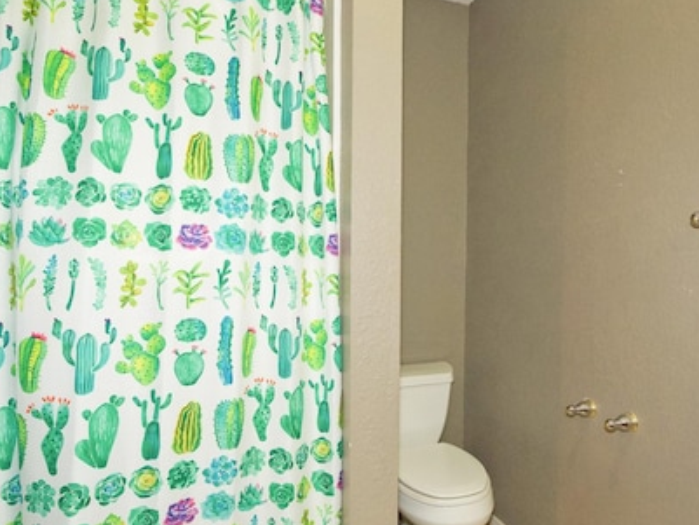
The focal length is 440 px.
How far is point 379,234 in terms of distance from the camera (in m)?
1.22

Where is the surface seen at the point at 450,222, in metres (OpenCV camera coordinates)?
(0.55, -0.21, 2.31)

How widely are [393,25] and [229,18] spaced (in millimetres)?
460

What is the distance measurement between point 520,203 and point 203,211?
1.33 metres

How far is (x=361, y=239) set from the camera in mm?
1212

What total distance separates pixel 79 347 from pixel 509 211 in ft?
5.55

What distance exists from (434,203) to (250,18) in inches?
50.7

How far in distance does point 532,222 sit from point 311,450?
4.17ft

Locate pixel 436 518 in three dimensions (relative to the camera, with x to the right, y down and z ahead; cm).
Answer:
(32, 91, 149)

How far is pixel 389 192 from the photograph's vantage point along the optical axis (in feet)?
4.00

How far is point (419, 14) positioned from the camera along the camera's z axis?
7.42 feet

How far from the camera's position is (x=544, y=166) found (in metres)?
1.76

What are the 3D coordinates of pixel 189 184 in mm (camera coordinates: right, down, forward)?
(-427, -209, 1247)

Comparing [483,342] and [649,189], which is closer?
[649,189]

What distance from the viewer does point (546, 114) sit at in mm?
1759

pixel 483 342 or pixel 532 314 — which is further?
pixel 483 342

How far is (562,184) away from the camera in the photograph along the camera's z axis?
1663 millimetres

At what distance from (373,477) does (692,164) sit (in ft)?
4.14

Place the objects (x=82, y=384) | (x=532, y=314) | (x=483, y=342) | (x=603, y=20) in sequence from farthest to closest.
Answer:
(x=483, y=342) → (x=532, y=314) → (x=603, y=20) → (x=82, y=384)

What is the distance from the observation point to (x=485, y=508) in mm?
1517

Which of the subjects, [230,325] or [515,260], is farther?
[515,260]

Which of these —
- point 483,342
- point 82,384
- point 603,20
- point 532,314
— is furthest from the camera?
point 483,342

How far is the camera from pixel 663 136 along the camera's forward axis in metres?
1.26
